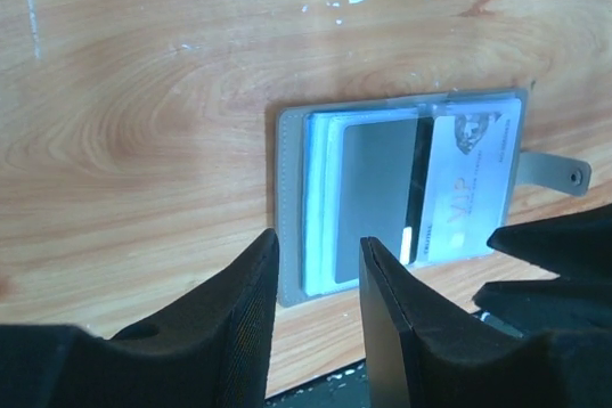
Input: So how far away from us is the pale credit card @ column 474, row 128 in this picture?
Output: 26.4 cm
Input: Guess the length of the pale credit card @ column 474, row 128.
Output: 9.2 cm
